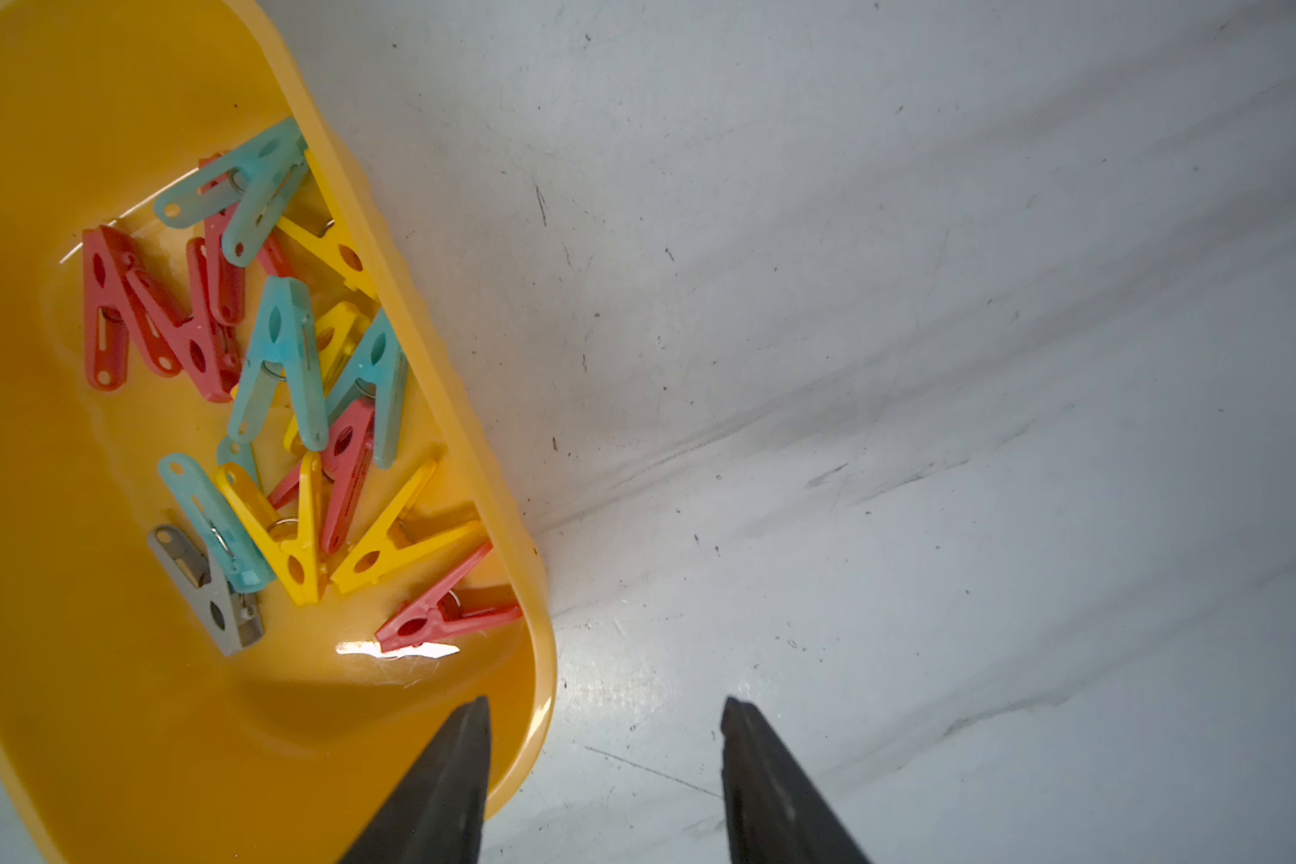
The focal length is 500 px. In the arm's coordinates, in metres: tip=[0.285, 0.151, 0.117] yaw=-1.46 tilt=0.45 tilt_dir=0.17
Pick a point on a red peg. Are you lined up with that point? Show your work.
Red peg: pixel (115, 317)
Where the gripper would land: (620, 578)
Gap right in the image ≈ -0.198 m
Gap up in the image ≈ 0.094 m
Image right, in the arm's axes = (cos(yaw), sin(yaw)) = (cos(-1.46), sin(-1.46)) = (0.111, -0.994)
Image up, in the arm's axes = (-sin(yaw), cos(yaw)) = (0.994, 0.111)
Move = gap right · image right + gap up · image up = -0.198 · (0.111, -0.994) + 0.094 · (0.994, 0.111) = (0.071, 0.207) m
Goal = tip + move = (0.285, 0.151) + (0.071, 0.207) = (0.356, 0.358) m
Distance to move = √(0.071² + 0.207²) = 0.219 m
Lined up (within 0.02 m)? 0.219 ≥ 0.02, so no
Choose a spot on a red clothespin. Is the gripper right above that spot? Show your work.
Red clothespin: pixel (433, 618)
Where the gripper would land: (620, 578)
Gap right in the image ≈ -0.071 m
Gap up in the image ≈ -0.012 m
Image right, in the arm's axes = (cos(yaw), sin(yaw)) = (cos(-1.46), sin(-1.46)) = (0.111, -0.994)
Image up, in the arm's axes = (-sin(yaw), cos(yaw)) = (0.994, 0.111)
Move = gap right · image right + gap up · image up = -0.071 · (0.111, -0.994) + (-0.012) · (0.994, 0.111) = (-0.020, 0.069) m
Goal = tip + move = (0.285, 0.151) + (-0.020, 0.069) = (0.265, 0.220) m
Distance to move = √((-0.020)² + 0.069²) = 0.072 m
Lined up (within 0.02 m)? 0.072 ≥ 0.02, so no
